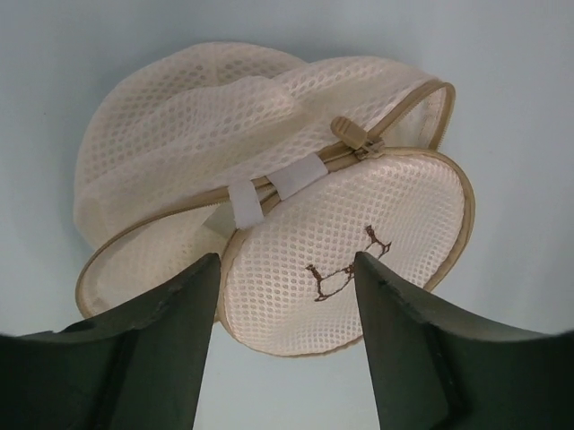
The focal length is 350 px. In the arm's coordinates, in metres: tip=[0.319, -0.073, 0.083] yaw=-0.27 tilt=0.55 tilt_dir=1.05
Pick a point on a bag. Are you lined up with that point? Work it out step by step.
Bag: pixel (316, 154)
Where the gripper would land: (268, 213)
Error right in the image ≈ 0.018 m
Error up in the image ≈ 0.040 m
Image right, in the arm's axes = (cos(yaw), sin(yaw)) = (cos(-0.27), sin(-0.27)) = (0.964, -0.267)
Image up, in the arm's axes = (-sin(yaw), cos(yaw)) = (0.267, 0.964)
Move = error right × image right + error up × image up = 0.018 × (0.964, -0.267) + 0.040 × (0.267, 0.964) = (0.028, 0.034) m
Target = tip + move = (0.319, -0.073) + (0.028, 0.034) = (0.347, -0.039) m
Length of the move = √(0.028² + 0.034²) = 0.044 m
Lined up (within 0.02 m)? 0.044 ≥ 0.02, so no
